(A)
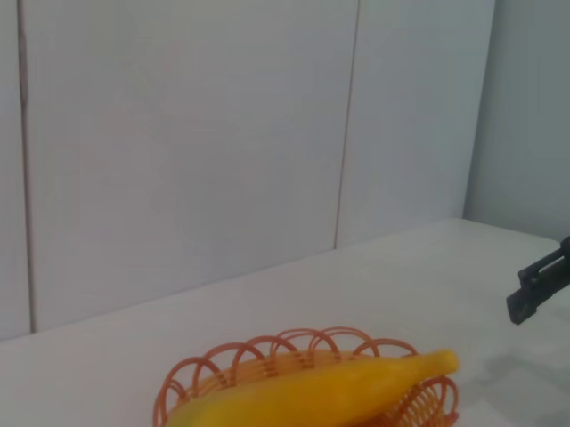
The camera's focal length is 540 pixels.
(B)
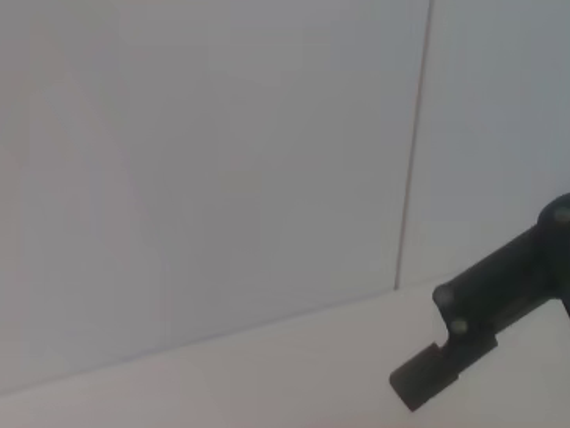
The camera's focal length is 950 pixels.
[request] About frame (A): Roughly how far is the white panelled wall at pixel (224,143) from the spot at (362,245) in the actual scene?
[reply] Approximately 29.2 cm
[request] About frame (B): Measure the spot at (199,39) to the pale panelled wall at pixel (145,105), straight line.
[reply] Approximately 4.8 cm
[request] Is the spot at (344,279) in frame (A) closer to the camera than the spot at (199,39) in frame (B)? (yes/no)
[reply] No
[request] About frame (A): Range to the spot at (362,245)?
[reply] Approximately 74.1 cm
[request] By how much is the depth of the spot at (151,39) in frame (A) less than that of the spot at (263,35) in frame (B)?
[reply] 9.8 cm
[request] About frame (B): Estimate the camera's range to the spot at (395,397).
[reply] Approximately 51.6 cm
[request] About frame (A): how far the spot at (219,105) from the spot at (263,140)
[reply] Approximately 7.1 cm
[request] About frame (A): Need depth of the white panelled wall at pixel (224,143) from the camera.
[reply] Approximately 52.9 cm
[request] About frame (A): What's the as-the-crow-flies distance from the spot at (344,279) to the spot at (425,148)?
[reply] Approximately 30.9 cm
